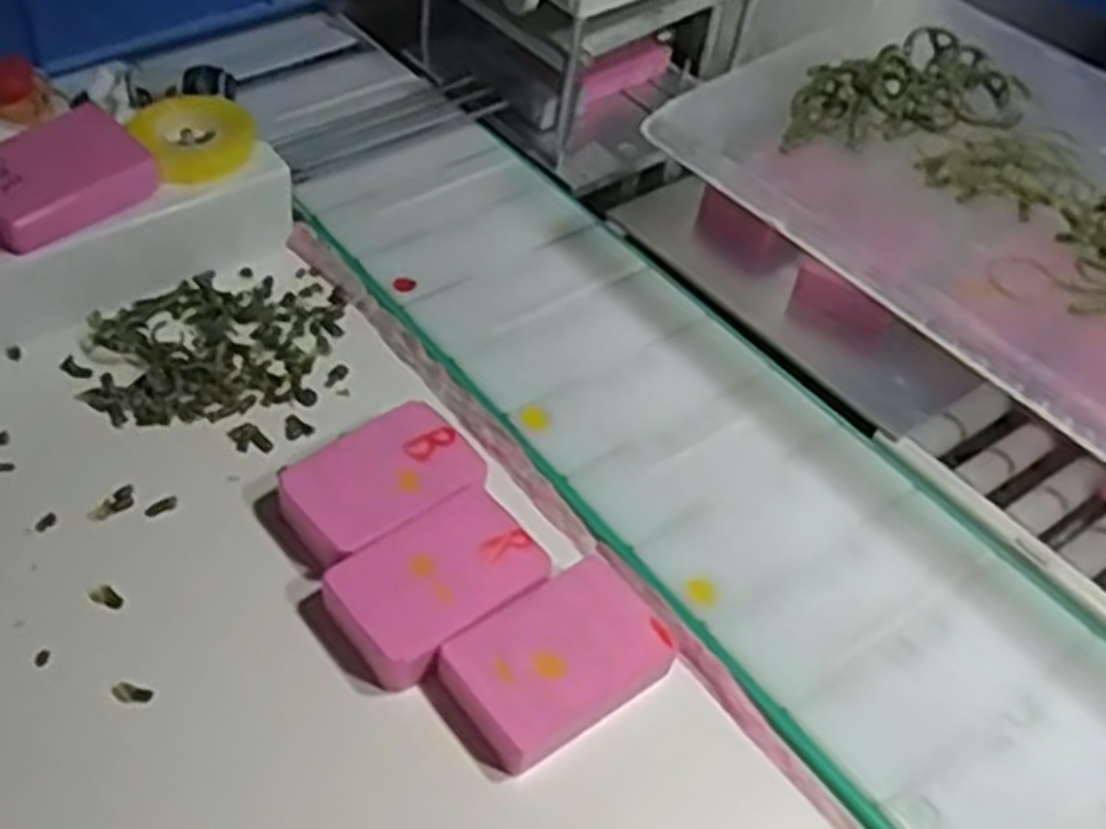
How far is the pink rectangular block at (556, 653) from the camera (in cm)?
37.0
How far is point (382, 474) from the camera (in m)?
0.409
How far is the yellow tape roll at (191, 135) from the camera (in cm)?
51.1
